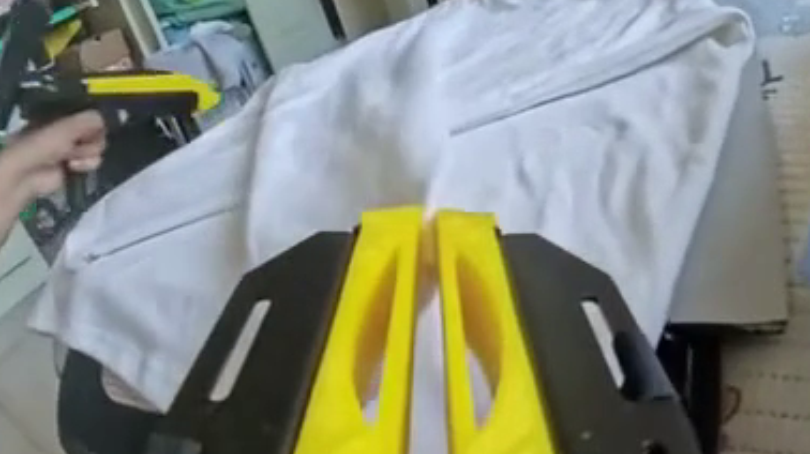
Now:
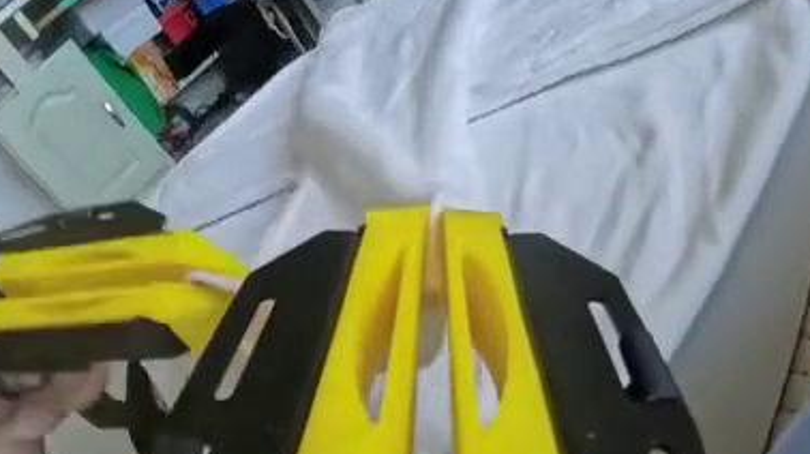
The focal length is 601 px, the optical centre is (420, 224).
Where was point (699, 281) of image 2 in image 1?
[698, 198]
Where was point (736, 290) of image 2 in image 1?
[725, 207]
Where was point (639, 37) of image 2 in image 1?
[587, 76]
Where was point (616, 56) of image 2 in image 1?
[569, 89]
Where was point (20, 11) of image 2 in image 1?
out of view
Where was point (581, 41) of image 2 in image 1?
[535, 82]
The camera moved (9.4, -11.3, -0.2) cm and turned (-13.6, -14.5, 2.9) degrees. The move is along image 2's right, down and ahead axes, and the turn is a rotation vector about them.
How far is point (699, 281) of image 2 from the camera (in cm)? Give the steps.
In image 1: (698, 198)
Lens distortion: too large to triangulate
Estimated depth ≈ 24.5 cm
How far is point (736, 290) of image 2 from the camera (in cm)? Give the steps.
In image 1: (725, 207)
Lens distortion: too large to triangulate
Estimated depth ≈ 24.3 cm
